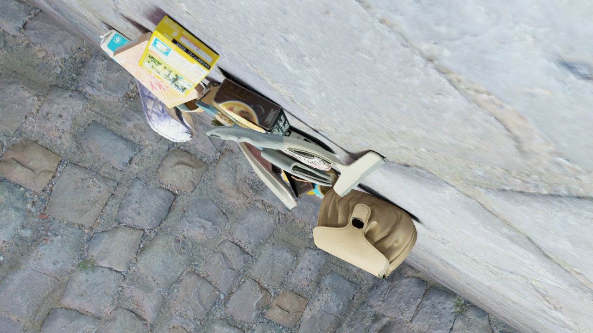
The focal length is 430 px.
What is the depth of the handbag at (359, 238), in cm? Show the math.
Edges: (320, 206), (410, 251)
Physical size: about 20.5 cm
Size in pixels = sqrt((410 - 320)^2 + (251 - 206)^2) = 101 px
Distance = focal length * physical size / size in pixels = 430 * 20.5 / 101 = 87.3 cm
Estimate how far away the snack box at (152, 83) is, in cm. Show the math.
Edges: (130, 41), (186, 102)
Physical size: about 16.0 cm
Size in pixels = sqrt((186 - 130)^2 + (102 - 41)^2) = 83 px
Distance = focal length * physical size / size in pixels = 430 * 16.0 / 83 = 82.9 cm
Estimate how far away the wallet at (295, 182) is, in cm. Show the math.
Edges: (280, 173), (314, 188)
Physical size: about 8.5 cm
Size in pixels = sqrt((314 - 280)^2 + (188 - 173)^2) = 37 px
Distance = focal length * physical size / size in pixels = 430 * 8.5 / 37 = 98.8 cm
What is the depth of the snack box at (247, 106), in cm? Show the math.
Edges: (216, 92), (287, 130)
Physical size: about 13.4 cm
Size in pixels = sqrt((287 - 216)^2 + (130 - 92)^2) = 81 px
Distance = focal length * physical size / size in pixels = 430 * 13.4 / 81 = 71.1 cm
